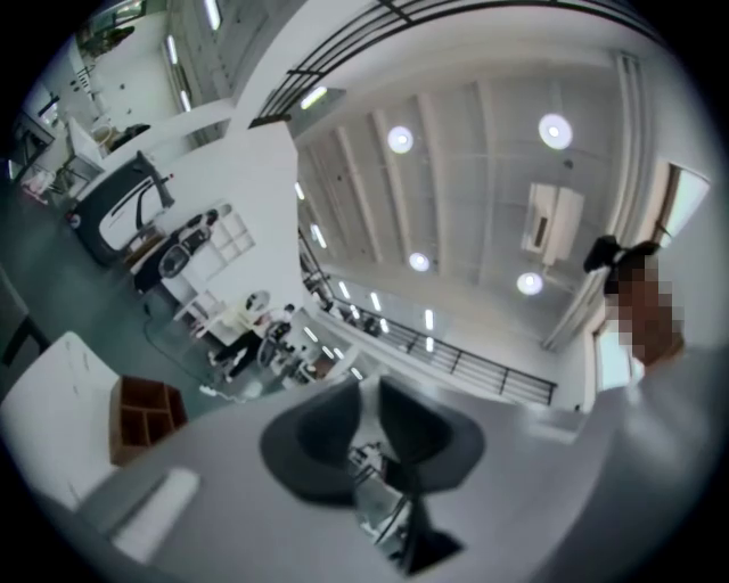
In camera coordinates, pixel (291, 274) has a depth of 12.1 feet.
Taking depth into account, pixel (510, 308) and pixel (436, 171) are 14.6 feet apart.
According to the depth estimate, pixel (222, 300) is 8.6 feet from the camera.
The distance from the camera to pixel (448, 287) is 18.3 feet.
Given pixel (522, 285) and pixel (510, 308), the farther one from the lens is pixel (510, 308).
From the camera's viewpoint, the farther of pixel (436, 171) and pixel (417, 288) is pixel (417, 288).
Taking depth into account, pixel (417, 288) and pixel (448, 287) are 3.5 feet apart.
